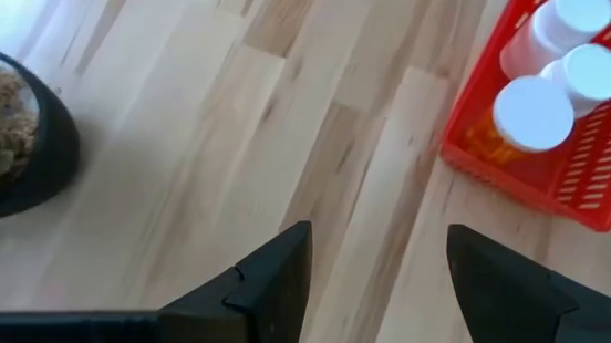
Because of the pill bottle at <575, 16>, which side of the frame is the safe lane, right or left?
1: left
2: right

1

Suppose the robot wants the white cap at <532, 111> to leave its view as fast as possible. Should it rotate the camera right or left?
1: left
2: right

1

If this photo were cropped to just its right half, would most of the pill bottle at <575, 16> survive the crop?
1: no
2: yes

2

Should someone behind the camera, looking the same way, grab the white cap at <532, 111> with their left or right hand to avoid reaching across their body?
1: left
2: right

2

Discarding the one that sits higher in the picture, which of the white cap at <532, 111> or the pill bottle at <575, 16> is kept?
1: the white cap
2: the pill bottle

1

